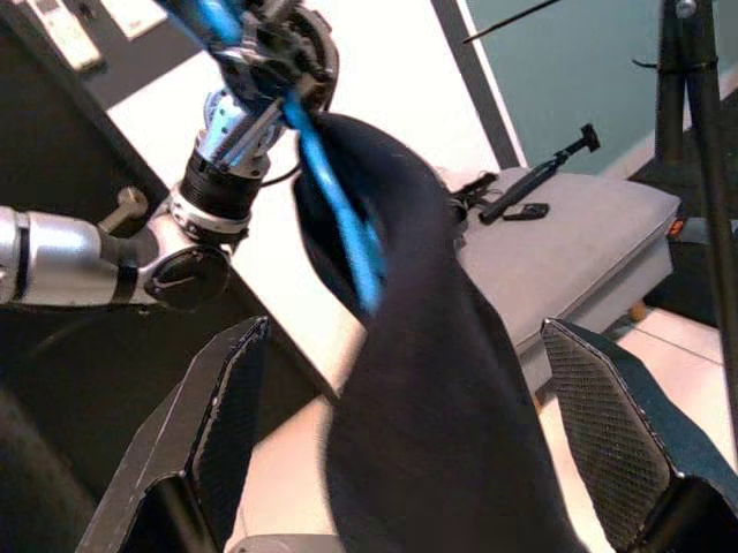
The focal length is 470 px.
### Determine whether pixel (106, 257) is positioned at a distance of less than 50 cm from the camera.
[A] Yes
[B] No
[A] Yes

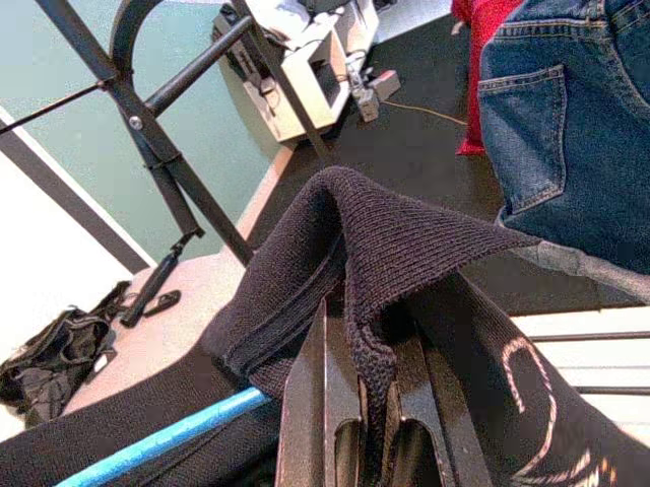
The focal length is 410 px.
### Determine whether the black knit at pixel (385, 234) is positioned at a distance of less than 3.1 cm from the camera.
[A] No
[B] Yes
[A] No

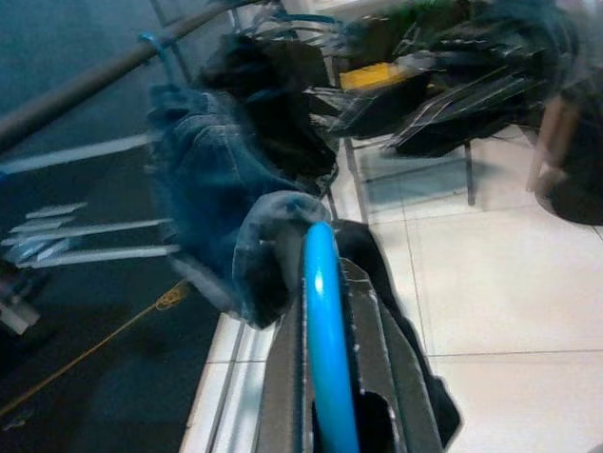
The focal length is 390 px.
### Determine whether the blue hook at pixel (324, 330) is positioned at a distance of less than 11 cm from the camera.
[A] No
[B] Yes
[B] Yes

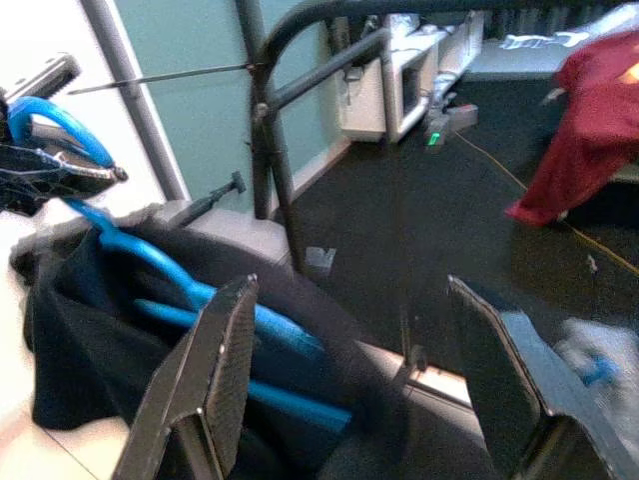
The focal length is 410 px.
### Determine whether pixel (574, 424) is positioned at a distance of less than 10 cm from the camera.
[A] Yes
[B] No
[A] Yes

